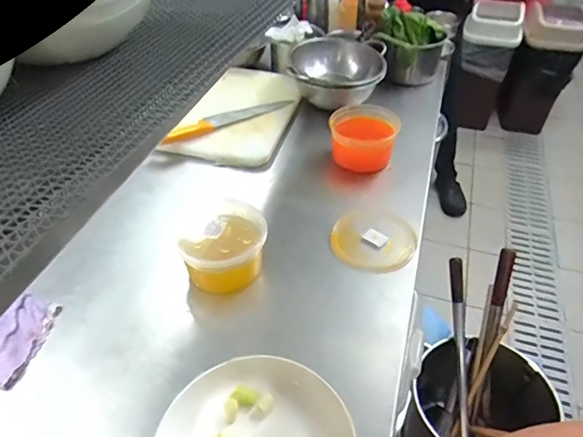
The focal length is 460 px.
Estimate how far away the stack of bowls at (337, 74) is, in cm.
126.2
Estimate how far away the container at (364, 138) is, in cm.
99.5
